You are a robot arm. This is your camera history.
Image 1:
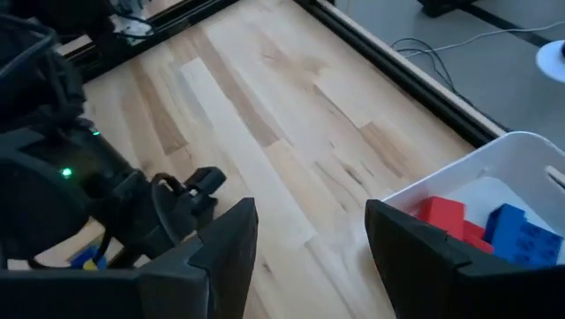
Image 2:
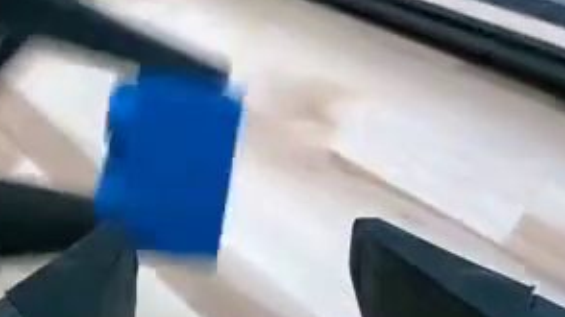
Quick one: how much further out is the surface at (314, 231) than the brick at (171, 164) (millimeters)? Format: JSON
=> {"result_mm": 268}
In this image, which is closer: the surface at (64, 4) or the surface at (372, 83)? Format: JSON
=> {"result": "surface at (64, 4)"}
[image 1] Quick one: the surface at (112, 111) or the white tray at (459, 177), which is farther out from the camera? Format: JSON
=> {"result": "surface at (112, 111)"}
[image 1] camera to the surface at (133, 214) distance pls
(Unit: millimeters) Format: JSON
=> {"result_mm": 254}
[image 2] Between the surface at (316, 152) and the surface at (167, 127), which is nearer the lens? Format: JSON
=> {"result": "surface at (167, 127)"}
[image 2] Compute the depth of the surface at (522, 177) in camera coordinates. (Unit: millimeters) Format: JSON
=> {"result_mm": 363}
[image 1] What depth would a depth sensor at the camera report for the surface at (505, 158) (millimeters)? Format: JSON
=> {"result_mm": 303}
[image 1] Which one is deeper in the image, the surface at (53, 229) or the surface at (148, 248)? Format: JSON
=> {"result": "surface at (148, 248)"}
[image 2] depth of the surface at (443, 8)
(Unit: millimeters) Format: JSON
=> {"result_mm": 413}
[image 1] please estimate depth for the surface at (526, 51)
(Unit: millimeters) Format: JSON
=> {"result_mm": 1471}
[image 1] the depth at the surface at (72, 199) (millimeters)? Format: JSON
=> {"result_mm": 181}
